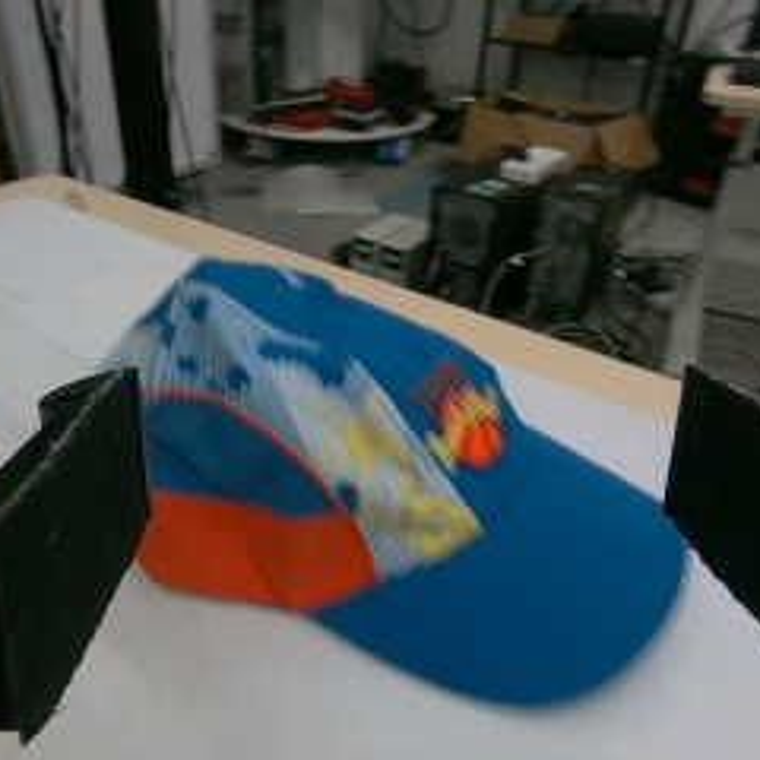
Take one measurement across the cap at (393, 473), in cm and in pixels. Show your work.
Real span ~ 12.3 cm
Endpoints: (337, 630), (444, 336)
Span in pixels = sqrt((444 - 337)**2 + (630 - 336)**2) = 313 px
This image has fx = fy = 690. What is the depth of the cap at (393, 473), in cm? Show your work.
Depth = focal length * real span / span in pixels = 690 * 12.3 / 313 = 27.1 cm
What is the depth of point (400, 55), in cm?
338.2
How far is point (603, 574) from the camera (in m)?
0.25
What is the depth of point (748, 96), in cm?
113.8
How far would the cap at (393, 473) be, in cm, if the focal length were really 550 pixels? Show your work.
Depth = focal length * real span / span in pixels = 550 * 12.3 / 313 = 21.6 cm
